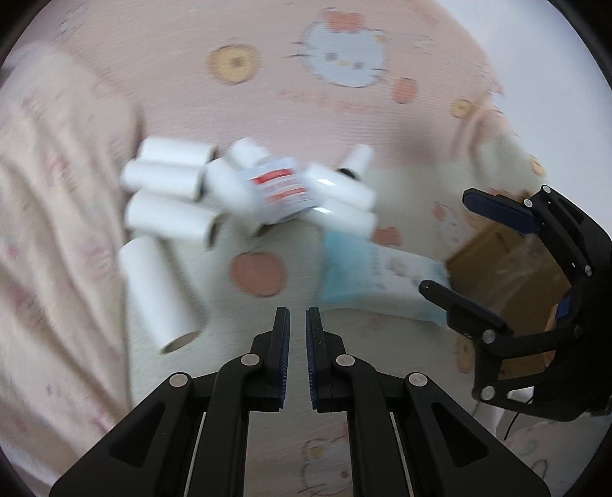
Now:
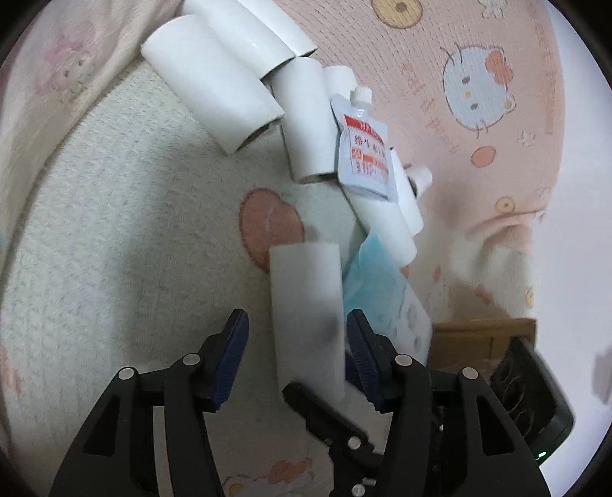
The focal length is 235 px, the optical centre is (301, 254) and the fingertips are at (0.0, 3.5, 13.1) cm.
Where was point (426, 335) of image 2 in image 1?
[429, 271]
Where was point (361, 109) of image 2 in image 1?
[263, 164]
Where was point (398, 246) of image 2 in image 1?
[355, 224]
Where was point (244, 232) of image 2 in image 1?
[240, 284]
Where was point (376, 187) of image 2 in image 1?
[301, 207]
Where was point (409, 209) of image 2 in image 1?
[351, 192]
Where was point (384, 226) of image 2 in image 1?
[333, 220]
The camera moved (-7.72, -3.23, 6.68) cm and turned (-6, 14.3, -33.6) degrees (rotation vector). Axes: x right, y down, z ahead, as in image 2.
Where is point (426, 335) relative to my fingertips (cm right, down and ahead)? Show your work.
Match in image 1: (429, 271)
Lens distortion: too large to triangulate
Depth ≈ 22.8 cm
Right of the camera ≈ 14.2 cm
Down from the camera ≈ 9.3 cm
Offset = (right, down, depth) - fingertips = (14.2, 9.3, 22.8) - (0.0, 3.5, 13.1) = (14.2, 5.8, 9.7) cm
If I closed now, would that point be between the fingertips? no
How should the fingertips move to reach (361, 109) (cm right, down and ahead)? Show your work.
Match in image 1: (263, 164)
Lens distortion: too large to triangulate
Depth ≈ 15.9 cm
Right of the camera ≈ 4.9 cm
Down from the camera ≈ -11.7 cm
Offset = (right, down, depth) - fingertips = (4.9, -11.7, 15.9) - (0.0, 3.5, 13.1) = (4.9, -15.2, 2.8) cm
If I closed now, would that point be between the fingertips? no
